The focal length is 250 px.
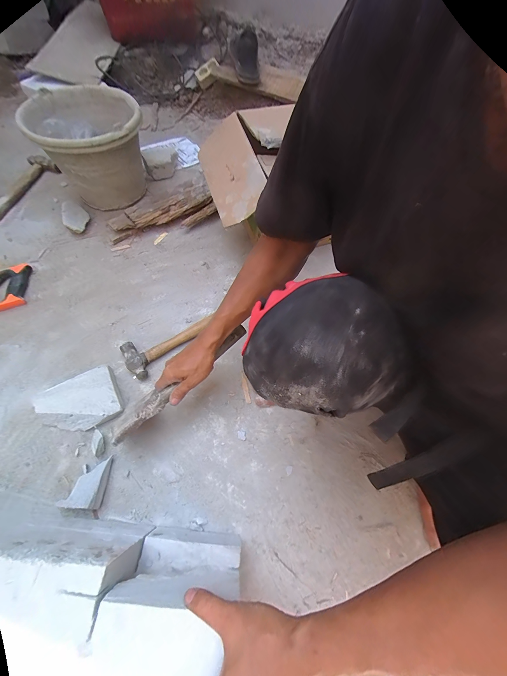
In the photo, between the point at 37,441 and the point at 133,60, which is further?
the point at 133,60

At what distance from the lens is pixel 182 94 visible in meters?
1.151

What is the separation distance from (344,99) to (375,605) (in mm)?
430

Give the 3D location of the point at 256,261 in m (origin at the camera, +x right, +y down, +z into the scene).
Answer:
(0.004, -0.128, 0.430)

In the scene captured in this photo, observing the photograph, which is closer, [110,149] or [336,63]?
[336,63]

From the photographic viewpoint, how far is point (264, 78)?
3.424ft

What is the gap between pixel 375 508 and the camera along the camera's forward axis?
50.5 centimetres

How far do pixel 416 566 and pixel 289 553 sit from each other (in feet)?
0.987

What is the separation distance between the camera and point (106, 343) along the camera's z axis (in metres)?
0.627

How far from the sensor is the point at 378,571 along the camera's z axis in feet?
1.447

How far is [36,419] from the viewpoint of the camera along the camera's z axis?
1.776 feet

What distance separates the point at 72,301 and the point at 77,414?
0.313 m

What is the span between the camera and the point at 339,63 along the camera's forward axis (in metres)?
0.192

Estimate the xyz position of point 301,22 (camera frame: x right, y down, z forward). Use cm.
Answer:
(22.8, -149.7, 120.8)

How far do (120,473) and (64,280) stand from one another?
0.529 meters

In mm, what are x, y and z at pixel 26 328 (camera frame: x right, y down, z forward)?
(-558, -23, 626)

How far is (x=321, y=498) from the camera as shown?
51.2 cm

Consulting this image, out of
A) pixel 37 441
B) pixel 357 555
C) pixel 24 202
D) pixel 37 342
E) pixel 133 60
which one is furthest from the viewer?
pixel 133 60

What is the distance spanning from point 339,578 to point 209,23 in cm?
207.5

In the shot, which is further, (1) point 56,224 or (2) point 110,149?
(1) point 56,224

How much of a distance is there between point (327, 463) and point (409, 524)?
0.174 meters

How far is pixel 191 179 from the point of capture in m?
0.842

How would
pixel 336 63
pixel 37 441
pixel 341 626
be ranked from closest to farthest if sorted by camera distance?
1. pixel 336 63
2. pixel 341 626
3. pixel 37 441
